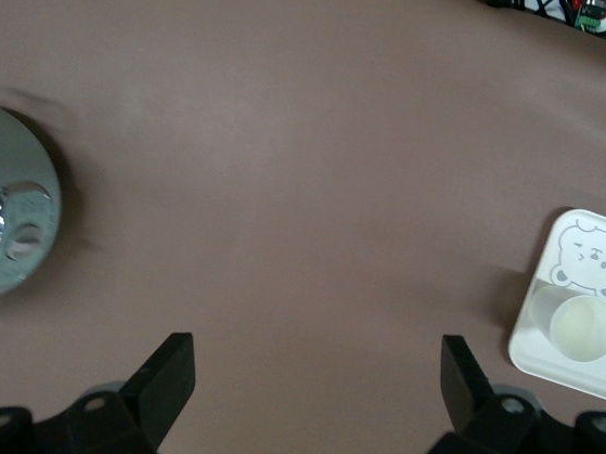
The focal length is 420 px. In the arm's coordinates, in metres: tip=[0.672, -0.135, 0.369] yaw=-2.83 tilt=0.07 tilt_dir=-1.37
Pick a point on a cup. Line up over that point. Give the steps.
Cup: at (580, 324)
Spot straight below the gripper: (334, 243)
Error right in the picture ≈ 0.271 m
Error up in the picture ≈ -0.084 m
Picture right, in the arm's axes = (cos(yaw), sin(yaw)) = (cos(-2.83), sin(-2.83)) = (-0.952, -0.307)
Picture up, in the arm's axes = (-sin(yaw), cos(yaw)) = (0.307, -0.952)
Move = error right × picture right + error up × picture up = 0.271 × (-0.952, -0.307) + (-0.084) × (0.307, -0.952) = (-0.284, -0.003) m
Goal = tip + move = (0.672, -0.135) + (-0.284, -0.003) = (0.388, -0.138) m
Length of the move = √((-0.284)² + (-0.003)²) = 0.284 m
Lined up already (within 0.02 m)? 0.284 ≥ 0.02, so no
